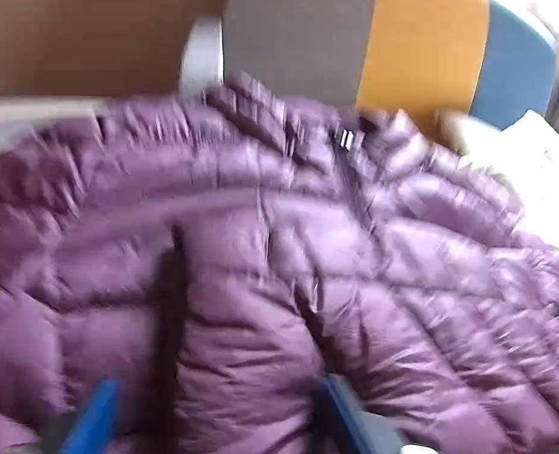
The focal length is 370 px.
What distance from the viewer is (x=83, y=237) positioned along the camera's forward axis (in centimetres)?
14.9

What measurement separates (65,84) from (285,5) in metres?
0.884

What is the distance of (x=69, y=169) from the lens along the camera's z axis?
6.70 inches

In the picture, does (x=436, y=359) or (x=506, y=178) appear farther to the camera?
(x=506, y=178)

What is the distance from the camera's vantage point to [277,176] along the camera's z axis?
0.219 metres

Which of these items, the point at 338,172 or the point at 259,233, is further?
the point at 338,172

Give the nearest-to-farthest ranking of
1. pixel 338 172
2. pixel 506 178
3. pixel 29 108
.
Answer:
pixel 338 172, pixel 29 108, pixel 506 178

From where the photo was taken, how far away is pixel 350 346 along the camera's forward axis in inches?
5.80

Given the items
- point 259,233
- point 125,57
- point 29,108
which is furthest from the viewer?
point 125,57

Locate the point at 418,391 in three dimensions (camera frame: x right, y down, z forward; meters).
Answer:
(0.063, 0.068, 0.143)

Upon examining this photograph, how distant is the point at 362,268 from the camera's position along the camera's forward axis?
187 millimetres

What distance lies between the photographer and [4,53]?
1.044 m

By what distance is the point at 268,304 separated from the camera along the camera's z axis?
0.148 m

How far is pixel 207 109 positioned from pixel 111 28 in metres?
1.140

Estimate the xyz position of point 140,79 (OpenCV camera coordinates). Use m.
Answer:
(-0.471, -0.549, 1.202)

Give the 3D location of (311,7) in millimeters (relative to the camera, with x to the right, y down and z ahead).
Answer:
(101, -548, 811)

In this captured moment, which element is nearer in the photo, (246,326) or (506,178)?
(246,326)

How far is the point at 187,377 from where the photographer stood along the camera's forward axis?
114 millimetres

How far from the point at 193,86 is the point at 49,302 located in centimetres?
43.3

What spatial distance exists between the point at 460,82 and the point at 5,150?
3.621 feet

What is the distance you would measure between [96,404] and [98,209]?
104 mm

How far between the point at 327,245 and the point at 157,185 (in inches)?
3.61

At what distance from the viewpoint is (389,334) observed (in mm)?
160
